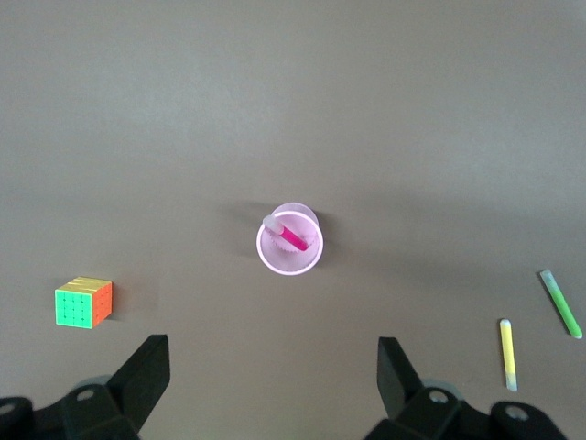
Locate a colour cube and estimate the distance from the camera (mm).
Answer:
[83,301], 550 mm

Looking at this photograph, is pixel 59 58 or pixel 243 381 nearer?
pixel 59 58

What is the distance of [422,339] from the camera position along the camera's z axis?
0.607 meters

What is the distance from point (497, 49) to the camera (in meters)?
0.510

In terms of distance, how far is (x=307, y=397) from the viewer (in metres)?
0.636

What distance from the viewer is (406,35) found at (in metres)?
0.511

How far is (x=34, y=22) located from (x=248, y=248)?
466mm

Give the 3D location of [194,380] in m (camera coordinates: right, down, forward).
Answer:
(-0.183, 0.284, 0.639)

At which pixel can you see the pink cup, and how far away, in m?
[284,261], 0.530 m

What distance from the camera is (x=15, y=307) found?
0.622 metres

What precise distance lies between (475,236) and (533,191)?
0.109 metres

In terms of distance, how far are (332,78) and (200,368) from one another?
1.765ft

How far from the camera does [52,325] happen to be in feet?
2.054

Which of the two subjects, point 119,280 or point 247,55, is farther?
point 119,280

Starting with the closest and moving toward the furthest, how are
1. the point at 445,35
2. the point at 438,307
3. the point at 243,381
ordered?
1. the point at 445,35
2. the point at 438,307
3. the point at 243,381

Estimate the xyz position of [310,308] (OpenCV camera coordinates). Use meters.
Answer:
(0.026, 0.143, 0.602)

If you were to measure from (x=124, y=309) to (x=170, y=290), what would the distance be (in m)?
0.093

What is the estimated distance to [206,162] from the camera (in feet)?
1.836

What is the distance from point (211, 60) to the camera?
529 mm
